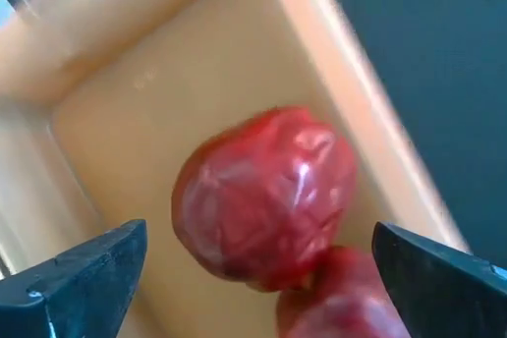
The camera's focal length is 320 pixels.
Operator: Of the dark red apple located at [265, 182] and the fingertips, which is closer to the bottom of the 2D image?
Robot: the fingertips
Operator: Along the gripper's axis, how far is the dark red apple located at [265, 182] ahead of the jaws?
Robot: about 3.3 centimeters
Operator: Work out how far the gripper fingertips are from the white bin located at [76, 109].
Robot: about 17.4 centimeters
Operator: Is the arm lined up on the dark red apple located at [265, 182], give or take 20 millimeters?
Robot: yep
